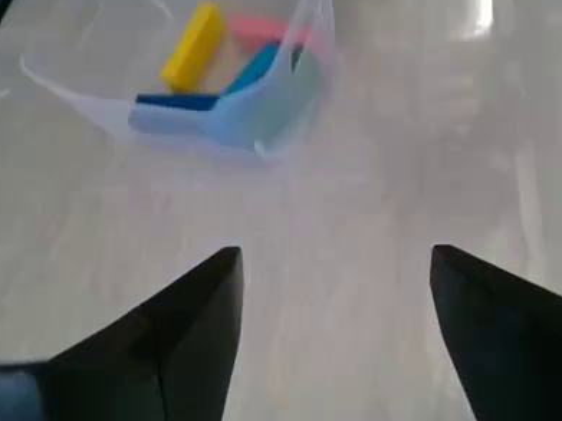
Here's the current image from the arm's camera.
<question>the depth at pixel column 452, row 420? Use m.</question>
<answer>0.230 metres or so.</answer>
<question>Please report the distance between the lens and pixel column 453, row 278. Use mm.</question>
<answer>That's 92 millimetres.</answer>
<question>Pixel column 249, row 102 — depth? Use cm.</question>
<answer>Close to 27.6 centimetres.</answer>
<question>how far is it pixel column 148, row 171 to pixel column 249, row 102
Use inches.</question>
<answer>I get 4.7 inches.</answer>
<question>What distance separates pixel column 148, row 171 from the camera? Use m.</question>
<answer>Depth: 0.355 metres.</answer>
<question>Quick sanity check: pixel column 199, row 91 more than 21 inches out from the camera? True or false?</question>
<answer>False.</answer>
